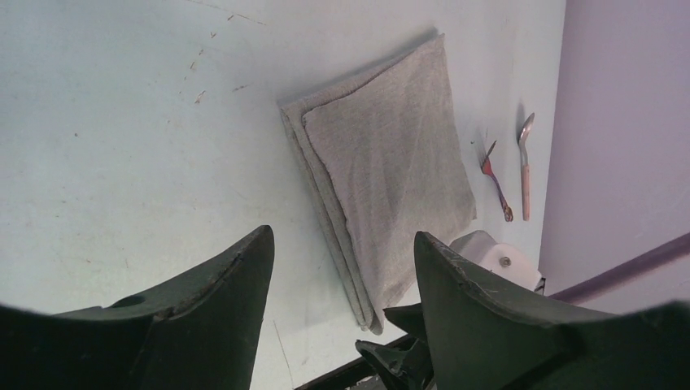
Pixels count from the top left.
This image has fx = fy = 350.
Query: How far off is the surface at column 163, row 145 from whoever took this picture? Give it in mm. No need to be exact.
Result: 221 millimetres
Query: Camera distance of the surface at column 434, row 15? Give it in mm. No need to be exact.
Result: 410 millimetres
Query: Which one is farther, camera-wise: the surface at column 121, row 33 or the surface at column 364, row 205?
Result: the surface at column 364, row 205
Query: Which is the far one, the surface at column 152, row 97 or the surface at column 632, row 45?
Result: the surface at column 632, row 45
